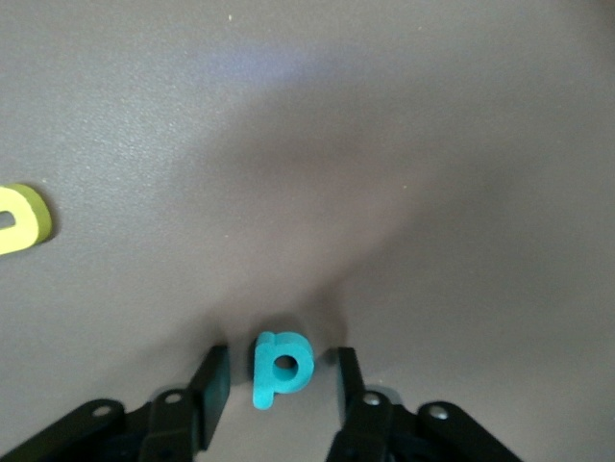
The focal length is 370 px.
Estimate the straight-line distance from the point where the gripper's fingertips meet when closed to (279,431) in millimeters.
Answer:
30

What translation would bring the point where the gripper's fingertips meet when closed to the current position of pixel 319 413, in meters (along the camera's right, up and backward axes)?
(0.015, -0.021, -0.002)

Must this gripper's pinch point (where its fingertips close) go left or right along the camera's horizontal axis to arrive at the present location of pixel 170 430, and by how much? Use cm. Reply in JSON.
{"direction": "left", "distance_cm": 2.7}

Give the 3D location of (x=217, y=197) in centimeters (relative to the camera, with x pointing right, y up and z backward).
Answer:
(-3.5, 1.3, -14.1)

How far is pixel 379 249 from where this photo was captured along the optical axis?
150mm

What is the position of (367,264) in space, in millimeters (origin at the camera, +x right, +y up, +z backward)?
(23, -13, -151)

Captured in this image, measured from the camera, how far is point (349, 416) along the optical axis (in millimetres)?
108

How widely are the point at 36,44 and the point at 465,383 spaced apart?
214 mm

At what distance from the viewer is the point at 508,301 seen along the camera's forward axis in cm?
15.9

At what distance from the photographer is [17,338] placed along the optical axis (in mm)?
148

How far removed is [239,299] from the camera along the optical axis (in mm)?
151

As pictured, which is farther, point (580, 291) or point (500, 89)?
point (580, 291)

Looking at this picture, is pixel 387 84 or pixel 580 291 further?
pixel 580 291

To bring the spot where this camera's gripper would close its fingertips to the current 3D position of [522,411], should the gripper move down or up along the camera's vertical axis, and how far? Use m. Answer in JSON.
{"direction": "down", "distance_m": 0.024}

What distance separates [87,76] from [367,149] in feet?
0.34

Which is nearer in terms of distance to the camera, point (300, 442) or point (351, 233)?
point (351, 233)

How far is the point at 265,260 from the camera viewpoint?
148 mm

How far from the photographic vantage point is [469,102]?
138mm

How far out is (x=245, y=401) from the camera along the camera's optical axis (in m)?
0.16

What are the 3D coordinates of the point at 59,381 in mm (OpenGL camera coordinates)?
(-105, -62, -154)

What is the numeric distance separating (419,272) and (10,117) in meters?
0.16

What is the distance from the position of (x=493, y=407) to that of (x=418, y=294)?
0.07 meters

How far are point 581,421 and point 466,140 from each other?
0.15 metres

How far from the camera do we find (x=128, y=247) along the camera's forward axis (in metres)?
0.14
